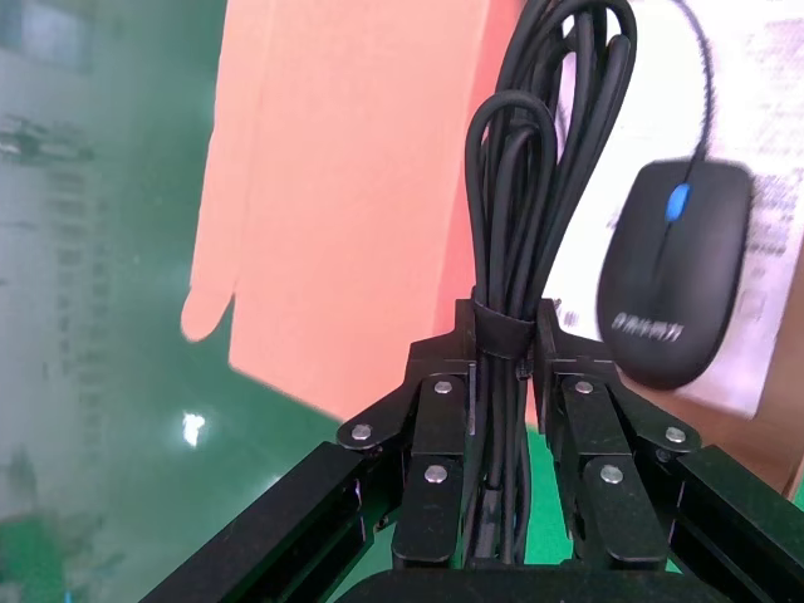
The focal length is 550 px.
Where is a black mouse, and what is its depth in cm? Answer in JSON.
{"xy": [675, 251], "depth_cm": 25.4}
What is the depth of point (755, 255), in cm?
24.1
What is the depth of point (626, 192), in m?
0.276
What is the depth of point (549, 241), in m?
0.149
